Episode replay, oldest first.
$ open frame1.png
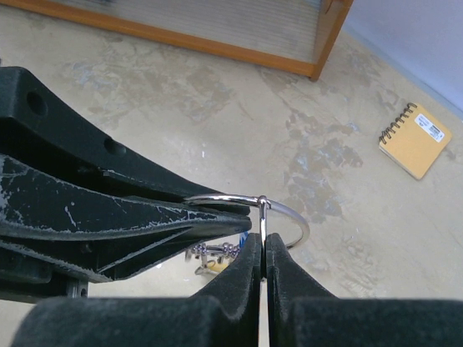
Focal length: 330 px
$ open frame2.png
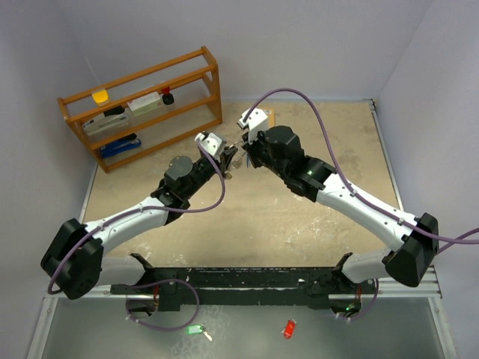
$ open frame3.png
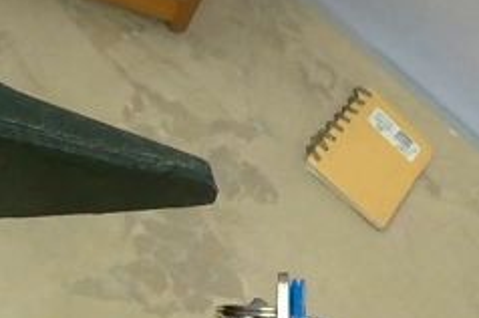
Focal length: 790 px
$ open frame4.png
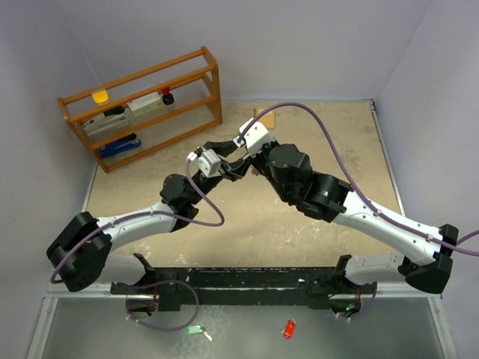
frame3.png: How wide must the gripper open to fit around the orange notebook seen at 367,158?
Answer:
86 mm
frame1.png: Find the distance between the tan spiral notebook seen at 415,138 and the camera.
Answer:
491 mm
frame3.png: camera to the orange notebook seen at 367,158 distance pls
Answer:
629 mm
